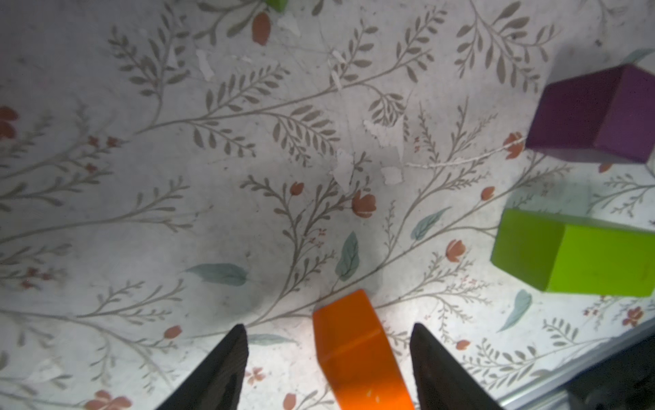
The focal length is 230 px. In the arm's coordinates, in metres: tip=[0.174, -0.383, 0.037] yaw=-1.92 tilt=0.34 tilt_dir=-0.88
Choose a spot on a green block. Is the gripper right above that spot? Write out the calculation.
Green block: pixel (567, 254)
Where the gripper would land: (327, 334)
Gap right in the image: about 0.102 m
Gap up in the image: about 0.031 m
Image right, in the arm's axes = (cos(yaw), sin(yaw)) = (cos(-1.92), sin(-1.92)) = (-0.342, -0.940)
Image up, in the arm's axes = (-sin(yaw), cos(yaw)) = (0.940, -0.342)
Move = gap right * image right + gap up * image up = 0.102 * (-0.342, -0.940) + 0.031 * (0.940, -0.342) = (-0.006, -0.106) m
Target = tip + move = (0.174, -0.383) + (-0.006, -0.106) = (0.168, -0.489) m
Length of the move = sqrt((-0.006)^2 + (-0.106)^2) = 0.106 m
Lined up (within 0.02 m)? 0.106 >= 0.02, so no
